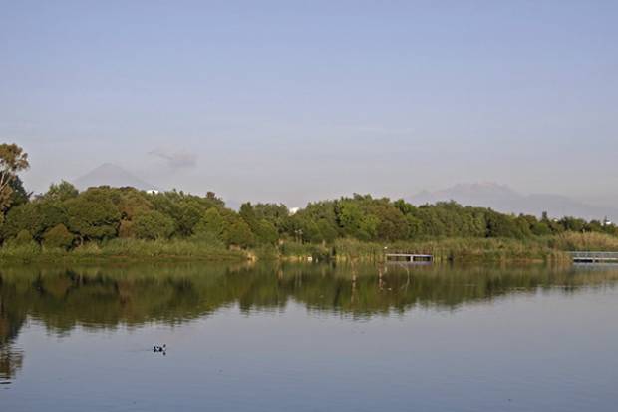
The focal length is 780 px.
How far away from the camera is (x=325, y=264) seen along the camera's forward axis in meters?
55.8

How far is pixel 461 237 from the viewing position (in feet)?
238

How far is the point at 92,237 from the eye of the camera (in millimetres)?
52469

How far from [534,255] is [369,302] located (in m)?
37.9

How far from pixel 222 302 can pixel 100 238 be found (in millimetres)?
27260

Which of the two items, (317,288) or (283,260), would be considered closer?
(317,288)

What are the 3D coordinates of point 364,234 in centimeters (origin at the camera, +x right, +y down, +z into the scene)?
(515, 269, 7238)

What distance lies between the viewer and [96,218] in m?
51.2

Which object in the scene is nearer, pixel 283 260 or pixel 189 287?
pixel 189 287

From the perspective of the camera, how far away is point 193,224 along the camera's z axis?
5916 centimetres

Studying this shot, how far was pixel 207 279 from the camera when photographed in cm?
3875

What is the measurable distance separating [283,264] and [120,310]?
31.0 m

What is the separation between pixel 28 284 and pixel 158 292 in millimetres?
6482

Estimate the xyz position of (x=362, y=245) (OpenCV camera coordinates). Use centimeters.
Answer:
(437, 327, 6372)

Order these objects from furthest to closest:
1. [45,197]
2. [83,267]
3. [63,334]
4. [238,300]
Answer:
[45,197]
[83,267]
[238,300]
[63,334]

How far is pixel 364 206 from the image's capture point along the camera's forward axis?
78188 millimetres

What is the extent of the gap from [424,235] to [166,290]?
1954 inches

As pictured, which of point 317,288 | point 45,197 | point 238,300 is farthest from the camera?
point 45,197

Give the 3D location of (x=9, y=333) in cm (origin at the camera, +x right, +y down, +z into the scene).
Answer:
(-759, 323, 1970)

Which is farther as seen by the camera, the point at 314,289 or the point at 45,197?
the point at 45,197

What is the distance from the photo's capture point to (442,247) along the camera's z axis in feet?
211

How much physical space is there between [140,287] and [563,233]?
51.3 meters

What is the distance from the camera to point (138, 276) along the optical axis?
39125 mm
